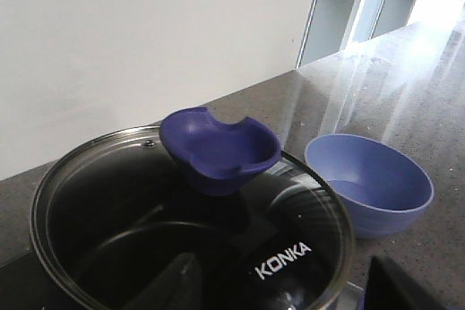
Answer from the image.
[INFO] claw tip to the pot at column 257, row 265 distance: 9.5 centimeters
[INFO] the lighter blue bowl at column 385, row 191 lateral offset relative to the gripper: 12.8 centimeters right
[INFO] TCP advance needed to reach the lighter blue bowl at column 385, row 191: 40.0 centimeters
